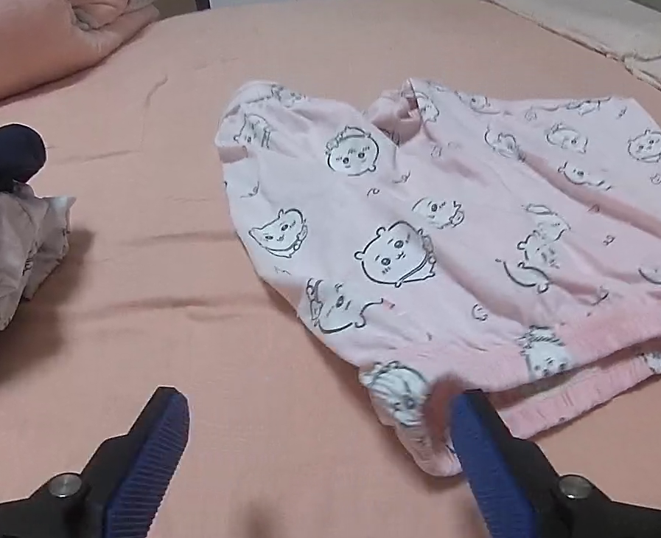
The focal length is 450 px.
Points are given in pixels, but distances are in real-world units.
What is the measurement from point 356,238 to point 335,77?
0.351 metres

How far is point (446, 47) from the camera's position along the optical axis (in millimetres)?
653

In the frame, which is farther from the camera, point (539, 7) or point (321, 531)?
point (539, 7)

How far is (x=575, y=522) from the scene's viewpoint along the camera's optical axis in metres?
0.061

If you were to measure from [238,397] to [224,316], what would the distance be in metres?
0.053

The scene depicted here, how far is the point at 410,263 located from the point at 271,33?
72.8 centimetres

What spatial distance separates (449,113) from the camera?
36.2 cm

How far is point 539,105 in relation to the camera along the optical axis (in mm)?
403

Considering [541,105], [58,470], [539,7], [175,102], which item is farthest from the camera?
[539,7]

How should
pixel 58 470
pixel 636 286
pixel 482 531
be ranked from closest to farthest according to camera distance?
pixel 482 531, pixel 58 470, pixel 636 286

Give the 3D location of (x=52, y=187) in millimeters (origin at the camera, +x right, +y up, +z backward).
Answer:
(-265, 79, -374)

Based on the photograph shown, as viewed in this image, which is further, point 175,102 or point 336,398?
point 175,102

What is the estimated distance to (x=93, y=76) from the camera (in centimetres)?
71.3

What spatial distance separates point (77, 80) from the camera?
0.722 meters

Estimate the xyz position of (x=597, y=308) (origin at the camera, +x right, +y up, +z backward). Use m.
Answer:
(0.136, -0.020, -0.203)

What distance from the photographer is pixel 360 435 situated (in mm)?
176

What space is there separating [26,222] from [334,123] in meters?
0.229

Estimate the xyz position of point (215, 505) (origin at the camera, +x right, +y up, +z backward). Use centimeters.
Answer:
(-4.4, -9.1, -15.4)

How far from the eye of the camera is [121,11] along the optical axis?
87.2cm

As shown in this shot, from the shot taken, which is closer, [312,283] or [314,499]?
[314,499]

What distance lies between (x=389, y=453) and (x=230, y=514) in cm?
6.6

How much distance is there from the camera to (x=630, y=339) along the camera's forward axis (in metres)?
0.181

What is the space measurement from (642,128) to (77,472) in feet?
1.636
